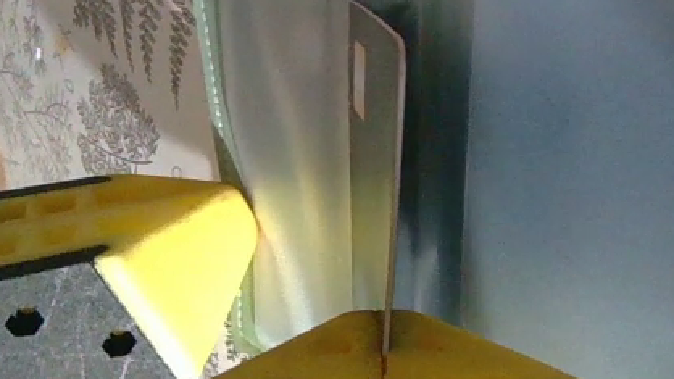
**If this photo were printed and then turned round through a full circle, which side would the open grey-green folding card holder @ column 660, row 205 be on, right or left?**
Right.

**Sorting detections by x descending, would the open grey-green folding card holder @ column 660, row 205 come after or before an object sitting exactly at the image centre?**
Before.

